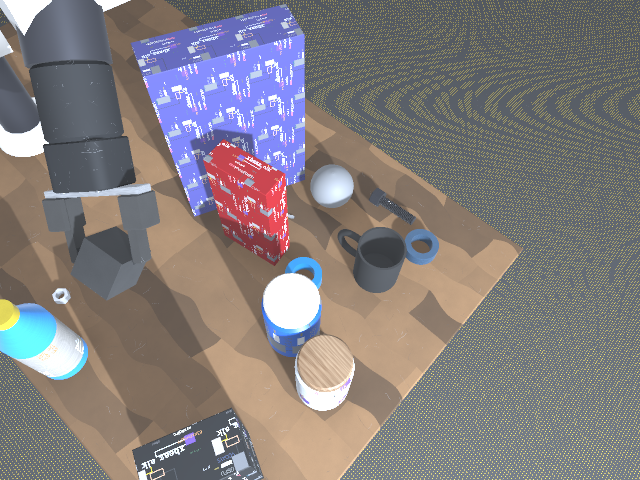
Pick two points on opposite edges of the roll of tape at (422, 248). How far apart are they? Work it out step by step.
True span: about 5.4 cm
Opposite edges: (422, 229), (422, 264)
Span in pixels = 264 - 229 = 35 px
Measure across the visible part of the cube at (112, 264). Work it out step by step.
True span: about 5.7 cm
Opposite edges: (82, 242), (136, 281)
Span in pixels = sqrt((136 - 82)^2 + (281 - 242)^2) = 67 px
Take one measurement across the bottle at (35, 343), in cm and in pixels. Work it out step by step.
True span: about 6.4 cm
Opposite edges: (25, 364), (51, 315)
Span in pixels = sqrt((51 - 25)^2 + (364 - 315)^2) = 55 px
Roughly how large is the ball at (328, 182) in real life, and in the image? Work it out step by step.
True span: about 6.4 cm
Opposite edges: (317, 170), (347, 201)
Span in pixels = sqrt((347 - 317)^2 + (201 - 170)^2) = 43 px
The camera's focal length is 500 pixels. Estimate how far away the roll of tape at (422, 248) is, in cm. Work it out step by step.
Depth = focal length * true span / span in pixels = 500 * 5.4 / 35 = 77.1 cm
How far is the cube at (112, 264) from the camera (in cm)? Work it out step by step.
Depth = focal length * true span / span in pixels = 500 * 5.7 / 67 = 42.5 cm
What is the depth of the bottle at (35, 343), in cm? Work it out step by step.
Depth = focal length * true span / span in pixels = 500 * 6.4 / 55 = 58.2 cm
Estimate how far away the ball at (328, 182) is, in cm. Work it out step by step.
Depth = focal length * true span / span in pixels = 500 * 6.4 / 43 = 74.4 cm
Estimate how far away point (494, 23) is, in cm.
236.8
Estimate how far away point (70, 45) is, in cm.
35.7
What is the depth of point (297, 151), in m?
0.745
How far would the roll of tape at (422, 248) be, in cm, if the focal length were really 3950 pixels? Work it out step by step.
Depth = focal length * true span / span in pixels = 3950 * 5.4 / 35 = 609.4 cm
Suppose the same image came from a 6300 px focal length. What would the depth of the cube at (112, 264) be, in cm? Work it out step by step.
Depth = focal length * true span / span in pixels = 6300 * 5.7 / 67 = 536.0 cm
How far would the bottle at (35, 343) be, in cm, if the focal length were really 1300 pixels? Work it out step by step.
Depth = focal length * true span / span in pixels = 1300 * 6.4 / 55 = 151.3 cm
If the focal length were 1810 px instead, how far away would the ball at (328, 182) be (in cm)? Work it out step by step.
Depth = focal length * true span / span in pixels = 1810 * 6.4 / 43 = 269.4 cm
